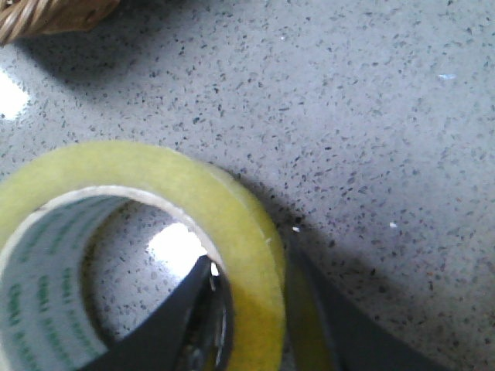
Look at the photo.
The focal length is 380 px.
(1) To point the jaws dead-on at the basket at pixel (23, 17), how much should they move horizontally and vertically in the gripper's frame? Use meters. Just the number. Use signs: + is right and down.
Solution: (-0.08, -0.08)
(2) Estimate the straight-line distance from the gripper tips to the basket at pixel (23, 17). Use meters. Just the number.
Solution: 0.12
